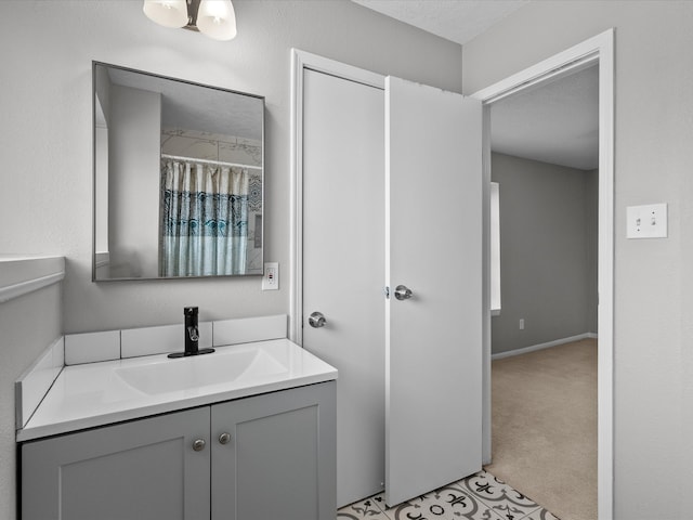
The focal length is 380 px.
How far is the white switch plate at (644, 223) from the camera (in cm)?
140.7
